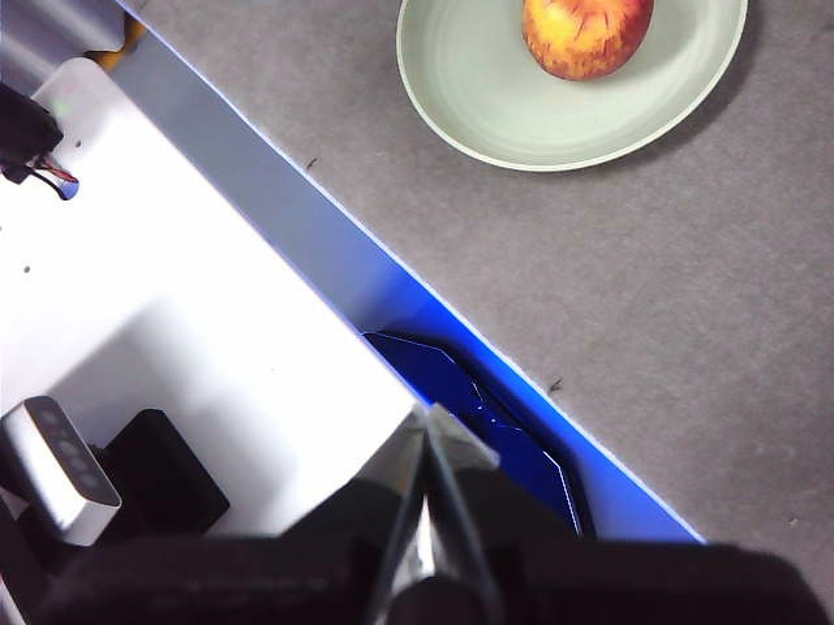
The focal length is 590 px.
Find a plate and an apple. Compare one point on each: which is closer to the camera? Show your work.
Plate: pixel (473, 78), depth ~ 37.6 cm
Apple: pixel (580, 39), depth ~ 30.5 cm
Depths: 30.5 < 37.6
Closer to the camera: apple
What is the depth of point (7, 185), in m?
0.475
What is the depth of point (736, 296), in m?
0.309
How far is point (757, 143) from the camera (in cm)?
32.2
